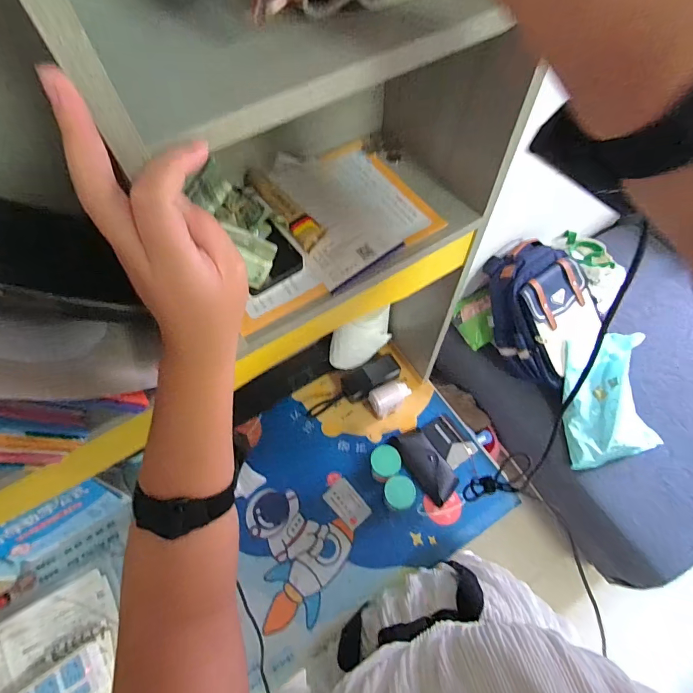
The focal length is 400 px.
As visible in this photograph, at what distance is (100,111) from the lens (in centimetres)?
17.7

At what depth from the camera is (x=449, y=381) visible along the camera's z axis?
1420 millimetres

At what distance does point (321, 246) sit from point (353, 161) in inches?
5.97

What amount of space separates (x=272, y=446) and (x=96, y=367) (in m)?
0.573

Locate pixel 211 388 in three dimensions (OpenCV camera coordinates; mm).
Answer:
(-100, 31, 296)

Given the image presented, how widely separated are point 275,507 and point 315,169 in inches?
24.80

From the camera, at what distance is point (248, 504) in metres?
0.792

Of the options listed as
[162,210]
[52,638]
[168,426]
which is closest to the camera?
[162,210]

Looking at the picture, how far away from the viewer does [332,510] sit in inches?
31.31

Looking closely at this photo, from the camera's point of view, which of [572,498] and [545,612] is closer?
[545,612]

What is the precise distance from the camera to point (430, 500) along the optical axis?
2.589ft

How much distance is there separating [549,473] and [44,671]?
4.076ft

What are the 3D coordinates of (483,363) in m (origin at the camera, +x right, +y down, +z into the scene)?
(0.445, 0.055, 1.295)

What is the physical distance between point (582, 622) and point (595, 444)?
66.6 cm

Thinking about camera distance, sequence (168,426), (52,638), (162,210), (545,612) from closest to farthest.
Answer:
(162,210), (168,426), (545,612), (52,638)

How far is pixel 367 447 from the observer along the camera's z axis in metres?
0.846

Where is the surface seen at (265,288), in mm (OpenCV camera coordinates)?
(-84, -61, 417)

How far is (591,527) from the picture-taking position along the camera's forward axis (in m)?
1.160

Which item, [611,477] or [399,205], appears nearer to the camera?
[399,205]

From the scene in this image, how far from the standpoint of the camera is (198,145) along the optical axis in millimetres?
206

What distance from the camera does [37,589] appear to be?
750 millimetres

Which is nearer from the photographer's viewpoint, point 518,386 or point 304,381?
point 304,381

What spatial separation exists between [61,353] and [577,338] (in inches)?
50.68
